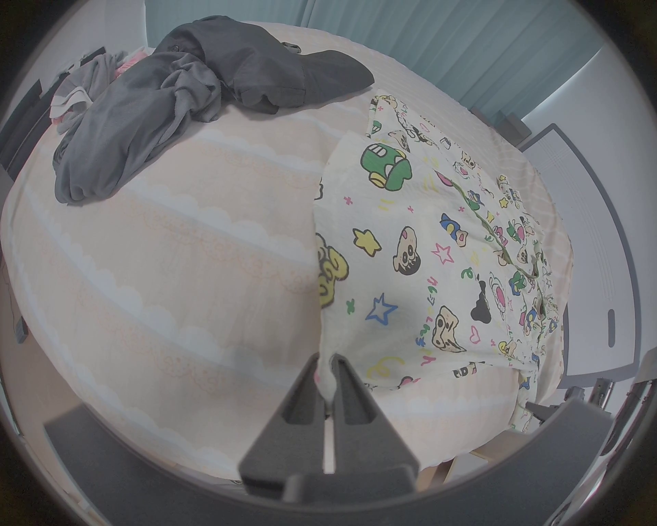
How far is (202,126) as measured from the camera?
13.0 centimetres

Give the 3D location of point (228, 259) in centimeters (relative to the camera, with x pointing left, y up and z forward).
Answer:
(6.4, 0.2, 10.6)

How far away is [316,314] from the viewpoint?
0.110m

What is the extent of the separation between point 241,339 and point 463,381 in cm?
20.0

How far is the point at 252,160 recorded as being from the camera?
135 millimetres

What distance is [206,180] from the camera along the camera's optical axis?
0.117 metres

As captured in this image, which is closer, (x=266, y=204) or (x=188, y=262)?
(x=188, y=262)

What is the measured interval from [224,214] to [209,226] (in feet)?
0.046

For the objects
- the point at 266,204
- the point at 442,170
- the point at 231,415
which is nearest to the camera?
the point at 231,415

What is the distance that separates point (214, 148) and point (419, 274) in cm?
21.0

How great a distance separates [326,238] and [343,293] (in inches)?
1.50

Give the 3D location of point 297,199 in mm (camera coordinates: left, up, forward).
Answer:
(24, 51, 135)

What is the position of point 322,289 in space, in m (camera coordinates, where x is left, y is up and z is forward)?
(0.003, -0.016, 0.107)

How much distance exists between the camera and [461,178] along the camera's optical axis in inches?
9.21

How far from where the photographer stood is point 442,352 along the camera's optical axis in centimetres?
11.7

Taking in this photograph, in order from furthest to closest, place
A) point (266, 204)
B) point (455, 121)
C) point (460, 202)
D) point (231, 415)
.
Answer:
point (455, 121) > point (460, 202) > point (266, 204) > point (231, 415)

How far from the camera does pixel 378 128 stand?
19.9 centimetres

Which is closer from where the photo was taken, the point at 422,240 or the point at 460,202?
the point at 422,240

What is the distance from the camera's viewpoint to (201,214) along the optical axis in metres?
0.109

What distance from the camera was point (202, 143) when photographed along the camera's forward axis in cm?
12.5

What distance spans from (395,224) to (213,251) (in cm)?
13.6

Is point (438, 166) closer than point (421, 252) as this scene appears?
No

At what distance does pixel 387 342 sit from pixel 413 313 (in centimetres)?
3.1
